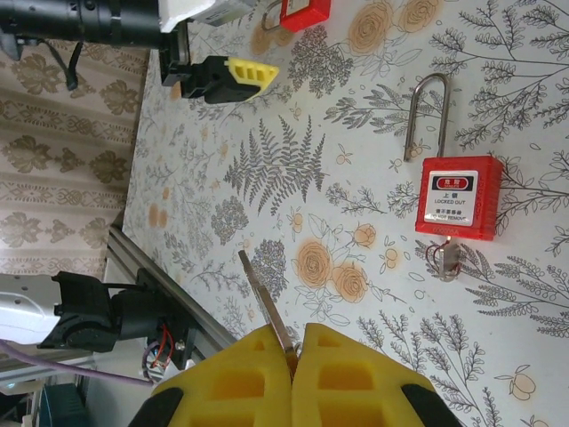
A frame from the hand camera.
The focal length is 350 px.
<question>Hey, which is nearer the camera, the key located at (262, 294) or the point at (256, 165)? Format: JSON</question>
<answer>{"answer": "key located at (262, 294)"}</answer>
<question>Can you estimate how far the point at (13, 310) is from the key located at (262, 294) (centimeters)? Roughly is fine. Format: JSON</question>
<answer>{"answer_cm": 38}</answer>
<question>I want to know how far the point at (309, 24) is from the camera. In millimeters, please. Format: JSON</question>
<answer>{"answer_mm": 315}</answer>
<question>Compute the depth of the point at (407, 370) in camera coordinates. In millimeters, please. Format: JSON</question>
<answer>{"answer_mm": 68}</answer>
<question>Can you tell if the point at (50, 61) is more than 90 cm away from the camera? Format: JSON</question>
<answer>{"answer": false}</answer>
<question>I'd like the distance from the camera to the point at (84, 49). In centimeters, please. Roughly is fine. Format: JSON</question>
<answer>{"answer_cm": 63}</answer>
